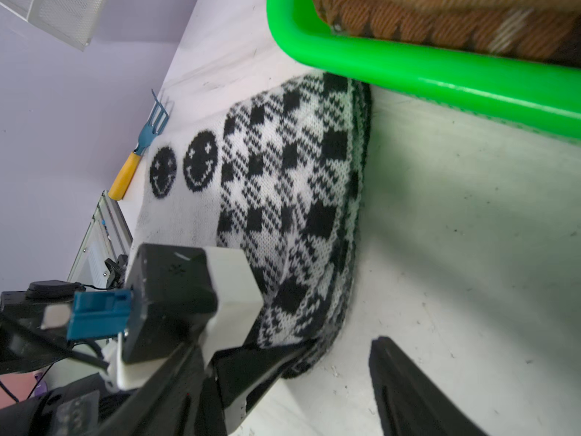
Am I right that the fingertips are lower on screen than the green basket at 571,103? Yes.
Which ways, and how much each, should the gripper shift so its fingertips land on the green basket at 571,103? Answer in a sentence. Head 8.2 centimeters to the right, 8.2 centimeters up and 1.5 centimeters forward.
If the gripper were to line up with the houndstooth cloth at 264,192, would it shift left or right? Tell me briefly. The answer is left.
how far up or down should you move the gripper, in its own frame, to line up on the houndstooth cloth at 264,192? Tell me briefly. Nudge it 1.6 centimeters up.
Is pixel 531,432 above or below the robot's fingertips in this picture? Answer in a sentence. In the picture, pixel 531,432 is below the robot's fingertips.
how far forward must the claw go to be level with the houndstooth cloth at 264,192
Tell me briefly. 11.1 centimeters forward.
